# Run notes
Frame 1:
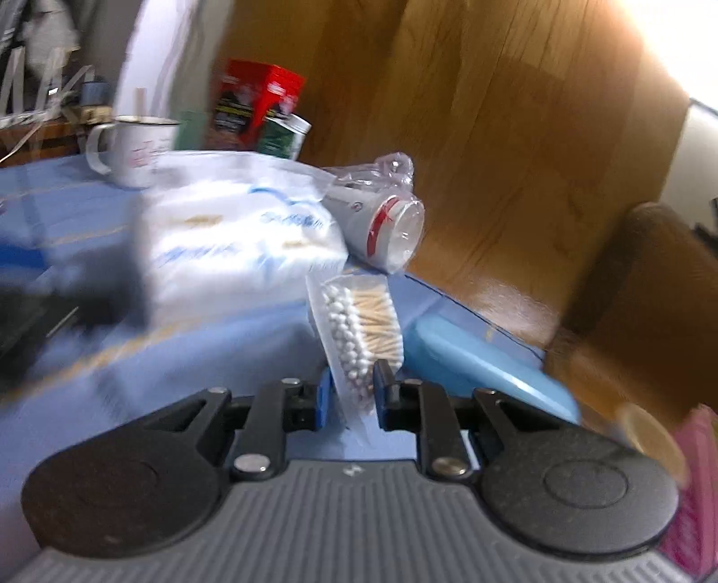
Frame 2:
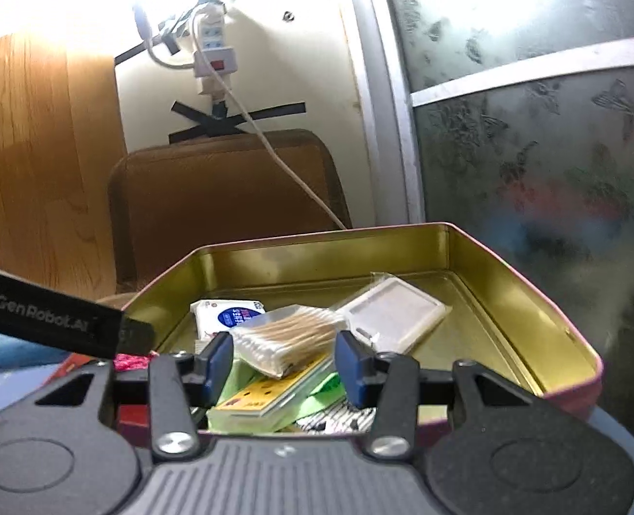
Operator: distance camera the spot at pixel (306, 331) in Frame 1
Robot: 22.8cm
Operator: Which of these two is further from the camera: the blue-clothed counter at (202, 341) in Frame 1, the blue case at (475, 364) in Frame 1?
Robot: The blue case
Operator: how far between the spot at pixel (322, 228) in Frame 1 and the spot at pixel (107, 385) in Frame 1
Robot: 19.2cm
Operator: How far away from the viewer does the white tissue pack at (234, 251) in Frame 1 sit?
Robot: 19.8cm
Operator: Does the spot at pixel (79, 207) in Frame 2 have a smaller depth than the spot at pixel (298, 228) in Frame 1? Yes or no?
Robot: No
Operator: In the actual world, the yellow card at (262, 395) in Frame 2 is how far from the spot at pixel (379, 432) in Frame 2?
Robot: 15.9cm
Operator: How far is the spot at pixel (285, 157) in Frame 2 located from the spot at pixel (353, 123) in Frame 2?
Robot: 16.0cm
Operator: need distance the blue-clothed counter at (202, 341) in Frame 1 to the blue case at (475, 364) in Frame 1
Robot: 17.4cm
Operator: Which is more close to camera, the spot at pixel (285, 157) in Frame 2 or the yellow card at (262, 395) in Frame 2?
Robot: The yellow card at (262, 395) in Frame 2
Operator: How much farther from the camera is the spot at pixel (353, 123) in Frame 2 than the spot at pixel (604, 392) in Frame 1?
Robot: 31.1cm
